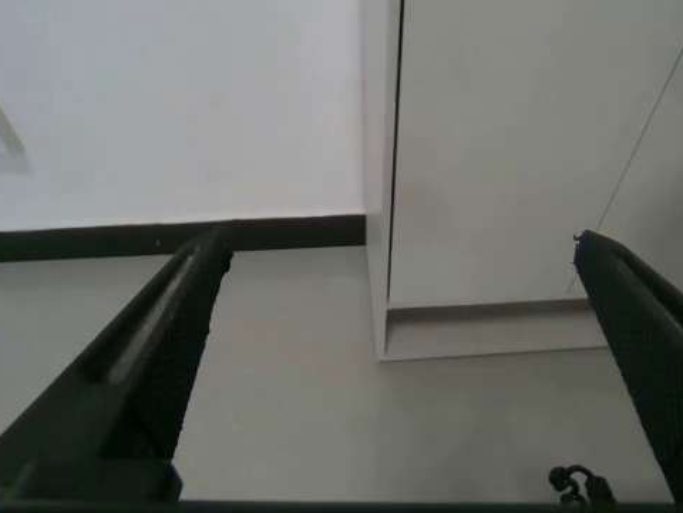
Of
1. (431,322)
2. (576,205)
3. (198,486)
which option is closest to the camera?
(576,205)

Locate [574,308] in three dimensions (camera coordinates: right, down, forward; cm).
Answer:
(36.6, 8.2, 70.8)

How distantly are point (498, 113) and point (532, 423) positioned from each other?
0.427m

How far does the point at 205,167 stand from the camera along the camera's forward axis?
0.728m

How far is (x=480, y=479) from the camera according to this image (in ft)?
1.853

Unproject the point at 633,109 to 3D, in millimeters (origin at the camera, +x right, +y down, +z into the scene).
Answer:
(266, -134, 407)

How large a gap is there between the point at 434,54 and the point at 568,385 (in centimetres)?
51.4

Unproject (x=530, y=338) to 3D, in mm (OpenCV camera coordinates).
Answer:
(284, 124, 683)

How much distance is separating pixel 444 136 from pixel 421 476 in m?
0.414

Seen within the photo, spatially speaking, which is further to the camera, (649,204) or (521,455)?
(521,455)

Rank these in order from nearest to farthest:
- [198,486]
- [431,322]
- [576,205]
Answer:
[576,205] → [198,486] → [431,322]

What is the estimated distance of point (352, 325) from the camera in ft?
2.385

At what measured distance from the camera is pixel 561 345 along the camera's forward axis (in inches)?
26.46

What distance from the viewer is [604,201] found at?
480 millimetres

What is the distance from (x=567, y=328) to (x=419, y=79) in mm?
491

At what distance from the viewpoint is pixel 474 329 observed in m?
0.687

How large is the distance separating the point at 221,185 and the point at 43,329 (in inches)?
13.87

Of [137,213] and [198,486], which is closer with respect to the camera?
[198,486]

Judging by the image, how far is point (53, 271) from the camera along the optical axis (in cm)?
81.4

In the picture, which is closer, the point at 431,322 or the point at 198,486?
the point at 198,486

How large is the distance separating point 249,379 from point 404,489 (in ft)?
0.853

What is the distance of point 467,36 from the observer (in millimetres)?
357

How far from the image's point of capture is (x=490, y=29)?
355mm
